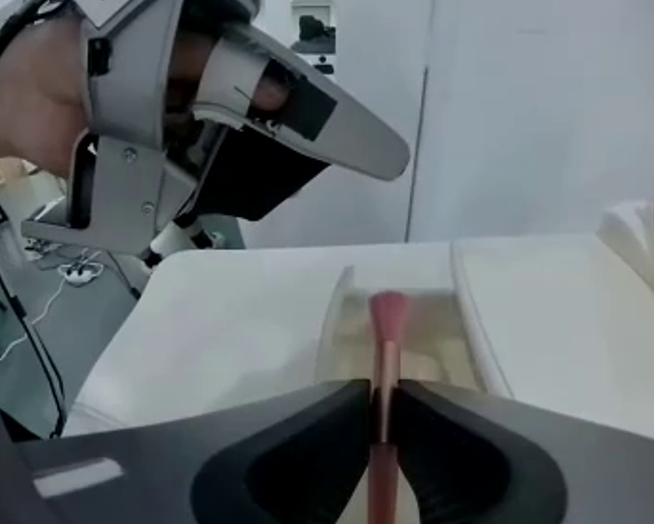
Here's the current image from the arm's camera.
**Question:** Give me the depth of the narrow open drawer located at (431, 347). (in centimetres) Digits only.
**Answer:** 18.6

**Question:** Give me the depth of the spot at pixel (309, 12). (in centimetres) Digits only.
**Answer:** 276.0

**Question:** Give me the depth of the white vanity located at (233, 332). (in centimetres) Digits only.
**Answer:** 25.0

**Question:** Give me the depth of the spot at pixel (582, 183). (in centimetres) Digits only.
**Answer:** 19.9

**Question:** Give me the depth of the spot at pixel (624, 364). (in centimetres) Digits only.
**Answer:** 8.9

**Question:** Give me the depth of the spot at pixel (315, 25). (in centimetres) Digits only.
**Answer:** 181.0

